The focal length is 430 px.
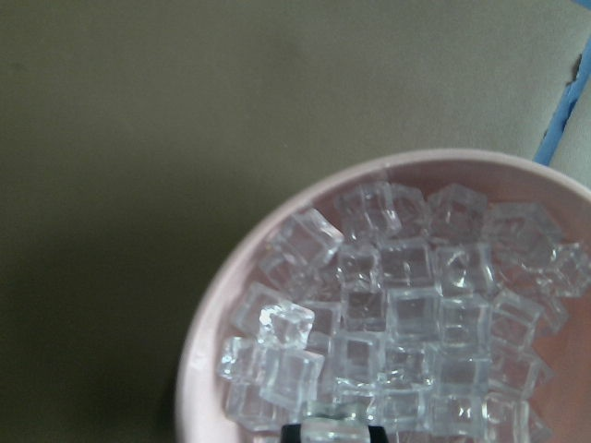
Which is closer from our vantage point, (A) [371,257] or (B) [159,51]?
(A) [371,257]

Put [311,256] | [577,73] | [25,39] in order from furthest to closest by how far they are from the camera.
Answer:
[577,73] > [25,39] > [311,256]

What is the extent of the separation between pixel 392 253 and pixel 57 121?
193 millimetres

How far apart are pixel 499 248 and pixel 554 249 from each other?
2.2 cm

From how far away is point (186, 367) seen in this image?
15.4 cm

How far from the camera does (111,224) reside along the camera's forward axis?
0.245 meters

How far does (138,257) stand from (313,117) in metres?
0.130

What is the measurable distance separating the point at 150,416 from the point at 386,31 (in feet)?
0.881

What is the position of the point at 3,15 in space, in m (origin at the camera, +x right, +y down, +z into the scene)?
(-0.155, -0.108, 0.223)

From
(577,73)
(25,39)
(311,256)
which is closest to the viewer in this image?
(311,256)

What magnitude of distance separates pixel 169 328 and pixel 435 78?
21.4 centimetres

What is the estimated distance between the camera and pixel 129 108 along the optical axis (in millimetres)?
235

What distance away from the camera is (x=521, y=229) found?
19.0 cm

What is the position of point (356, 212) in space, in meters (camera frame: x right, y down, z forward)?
(0.028, -0.003, 0.198)

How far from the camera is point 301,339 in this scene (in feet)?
0.649

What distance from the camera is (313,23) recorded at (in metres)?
0.235

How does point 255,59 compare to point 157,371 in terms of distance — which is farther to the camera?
point 157,371

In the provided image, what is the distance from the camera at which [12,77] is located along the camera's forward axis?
0.229 metres

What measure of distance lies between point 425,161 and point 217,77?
0.443ft

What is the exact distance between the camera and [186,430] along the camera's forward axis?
0.167 m

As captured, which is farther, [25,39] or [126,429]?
[126,429]

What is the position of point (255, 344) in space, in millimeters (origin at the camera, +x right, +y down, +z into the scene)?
(-19, 58, 199)

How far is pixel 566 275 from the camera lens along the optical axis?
0.626 ft
